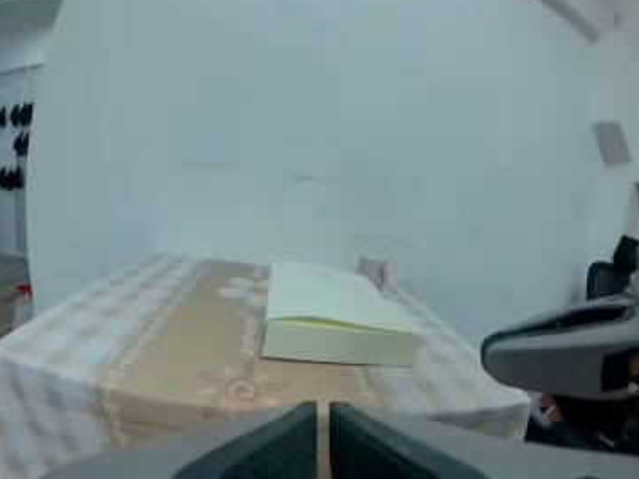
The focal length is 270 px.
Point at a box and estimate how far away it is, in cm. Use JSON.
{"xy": [337, 323], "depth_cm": 37.1}
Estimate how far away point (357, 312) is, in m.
0.419
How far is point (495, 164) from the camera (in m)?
0.829
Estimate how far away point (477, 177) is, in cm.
83.5
